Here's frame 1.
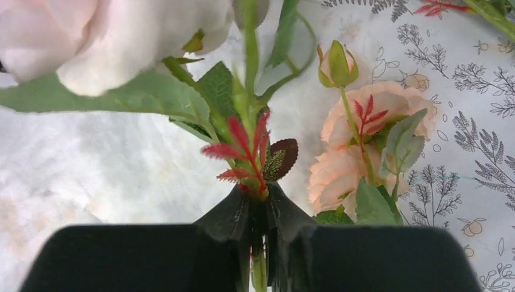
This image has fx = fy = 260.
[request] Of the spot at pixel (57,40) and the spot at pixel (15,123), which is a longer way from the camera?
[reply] The spot at pixel (15,123)
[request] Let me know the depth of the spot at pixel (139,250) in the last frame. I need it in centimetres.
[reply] Approximately 3.2 cm
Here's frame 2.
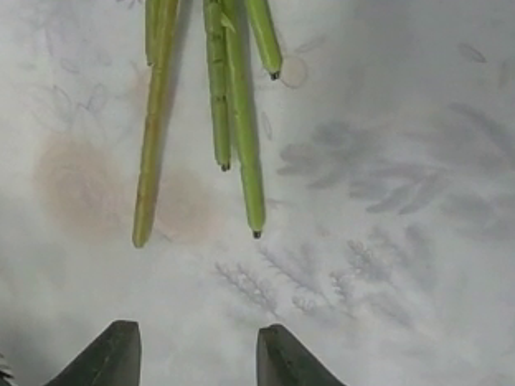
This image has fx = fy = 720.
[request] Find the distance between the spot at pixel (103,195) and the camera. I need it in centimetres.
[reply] Approximately 25.4 cm
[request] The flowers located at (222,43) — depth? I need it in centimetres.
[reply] Approximately 20.7 cm
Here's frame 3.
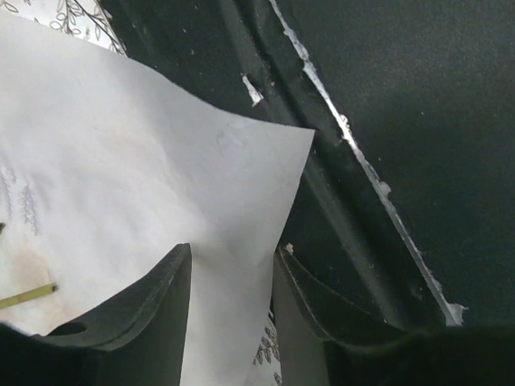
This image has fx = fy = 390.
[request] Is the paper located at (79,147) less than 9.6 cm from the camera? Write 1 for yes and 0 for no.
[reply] 0
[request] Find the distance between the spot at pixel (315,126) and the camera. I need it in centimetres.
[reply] Approximately 13.5 cm
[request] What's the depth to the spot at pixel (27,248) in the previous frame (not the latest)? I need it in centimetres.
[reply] Approximately 28.3 cm
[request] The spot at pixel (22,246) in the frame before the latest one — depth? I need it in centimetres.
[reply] Approximately 28.4 cm
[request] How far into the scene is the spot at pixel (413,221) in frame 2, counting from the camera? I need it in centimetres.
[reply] Approximately 20.6 cm
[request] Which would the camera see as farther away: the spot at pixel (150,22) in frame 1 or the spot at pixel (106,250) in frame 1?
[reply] The spot at pixel (150,22) in frame 1
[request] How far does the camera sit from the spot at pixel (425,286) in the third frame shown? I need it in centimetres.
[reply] Approximately 12.8 cm
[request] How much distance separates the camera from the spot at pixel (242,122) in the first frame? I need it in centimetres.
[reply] Approximately 11.0 cm
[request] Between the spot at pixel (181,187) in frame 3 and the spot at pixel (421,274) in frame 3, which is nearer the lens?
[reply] The spot at pixel (421,274) in frame 3
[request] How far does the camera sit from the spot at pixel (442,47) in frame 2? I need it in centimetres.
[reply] Approximately 18.6 cm
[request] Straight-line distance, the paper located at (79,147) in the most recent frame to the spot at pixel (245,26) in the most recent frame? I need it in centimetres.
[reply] Approximately 9.3 cm
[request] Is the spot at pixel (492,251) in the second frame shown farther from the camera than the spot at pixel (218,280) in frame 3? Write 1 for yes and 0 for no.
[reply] 1
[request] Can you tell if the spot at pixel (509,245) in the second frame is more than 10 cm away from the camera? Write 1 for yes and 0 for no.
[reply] 1
